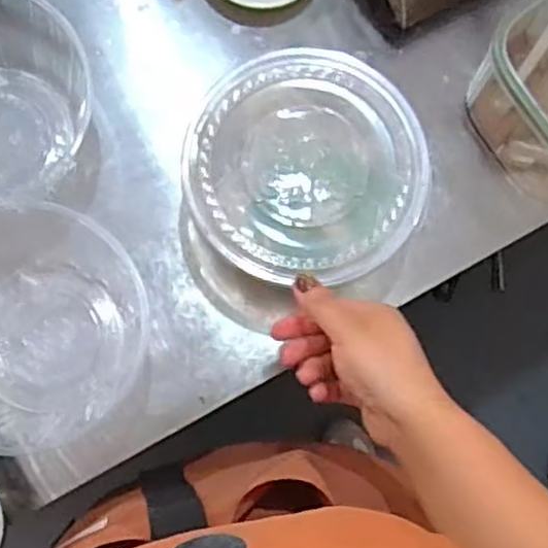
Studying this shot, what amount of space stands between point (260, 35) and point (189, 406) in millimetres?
302

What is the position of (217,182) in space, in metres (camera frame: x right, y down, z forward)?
(-0.037, -0.059, 0.492)

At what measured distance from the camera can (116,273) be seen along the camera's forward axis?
54.8 centimetres

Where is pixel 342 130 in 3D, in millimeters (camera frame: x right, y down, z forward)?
(46, -95, 503)

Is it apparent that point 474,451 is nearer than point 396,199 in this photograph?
Yes

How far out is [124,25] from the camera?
59.8 cm

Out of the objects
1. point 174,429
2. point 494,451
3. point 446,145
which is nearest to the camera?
point 494,451

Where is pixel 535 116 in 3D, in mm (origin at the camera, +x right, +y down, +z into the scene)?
(178, -106, 513)

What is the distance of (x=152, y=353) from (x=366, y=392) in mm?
190

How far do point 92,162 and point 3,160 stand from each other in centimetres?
6.7

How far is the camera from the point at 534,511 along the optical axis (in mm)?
360

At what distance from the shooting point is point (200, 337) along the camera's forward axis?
0.544 m

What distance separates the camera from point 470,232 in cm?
57.9

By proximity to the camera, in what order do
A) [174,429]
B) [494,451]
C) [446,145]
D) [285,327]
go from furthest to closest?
[446,145] → [174,429] → [285,327] → [494,451]

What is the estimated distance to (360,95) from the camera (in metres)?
0.505

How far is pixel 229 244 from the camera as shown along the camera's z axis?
19.10 inches

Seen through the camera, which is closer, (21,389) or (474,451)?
(474,451)

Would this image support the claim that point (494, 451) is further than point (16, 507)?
No

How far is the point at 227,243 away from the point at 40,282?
15.8 cm

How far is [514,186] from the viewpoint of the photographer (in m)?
0.580

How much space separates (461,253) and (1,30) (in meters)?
0.388

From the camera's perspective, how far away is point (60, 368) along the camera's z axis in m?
0.531

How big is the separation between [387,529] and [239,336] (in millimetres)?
316
